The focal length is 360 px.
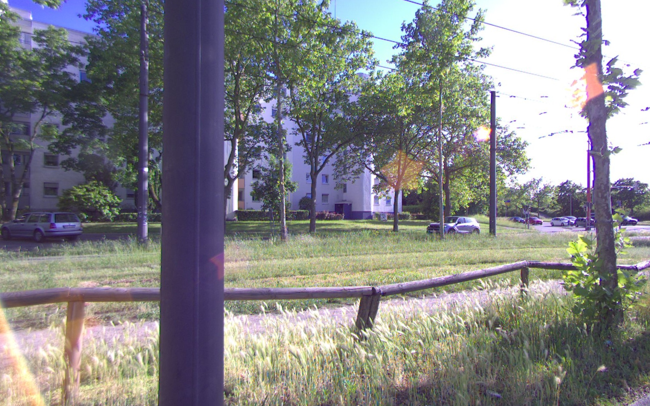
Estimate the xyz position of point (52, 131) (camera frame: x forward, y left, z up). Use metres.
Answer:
(29.52, 21.71, 5.47)

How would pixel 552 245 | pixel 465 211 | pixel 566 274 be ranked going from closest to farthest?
pixel 566 274 → pixel 552 245 → pixel 465 211

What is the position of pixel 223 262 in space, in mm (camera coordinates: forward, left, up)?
(9592, 2675, -1514)

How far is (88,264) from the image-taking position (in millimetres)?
9034

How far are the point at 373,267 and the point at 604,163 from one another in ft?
17.4

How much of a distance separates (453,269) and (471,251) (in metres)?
3.31

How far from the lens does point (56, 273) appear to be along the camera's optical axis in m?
7.73

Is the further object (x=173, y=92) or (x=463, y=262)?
(x=463, y=262)

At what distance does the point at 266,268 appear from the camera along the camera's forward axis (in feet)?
27.1

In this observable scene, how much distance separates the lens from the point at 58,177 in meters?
36.0

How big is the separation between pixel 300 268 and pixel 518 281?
15.4 ft

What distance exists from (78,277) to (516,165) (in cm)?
3292

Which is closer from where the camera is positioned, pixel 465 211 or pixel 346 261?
pixel 346 261

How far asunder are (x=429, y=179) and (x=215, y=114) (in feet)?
137

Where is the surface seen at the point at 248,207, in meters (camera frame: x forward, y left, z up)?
(41.46, 8.73, -0.47)

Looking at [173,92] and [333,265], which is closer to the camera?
[173,92]

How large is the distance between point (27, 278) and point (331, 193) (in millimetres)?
47527

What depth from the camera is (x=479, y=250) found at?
11.5 m

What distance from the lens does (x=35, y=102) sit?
28342 millimetres

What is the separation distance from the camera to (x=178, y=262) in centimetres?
941

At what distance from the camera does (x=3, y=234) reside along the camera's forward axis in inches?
733

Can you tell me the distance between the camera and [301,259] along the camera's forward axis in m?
9.45

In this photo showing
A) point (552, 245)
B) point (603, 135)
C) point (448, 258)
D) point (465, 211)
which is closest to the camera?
point (603, 135)
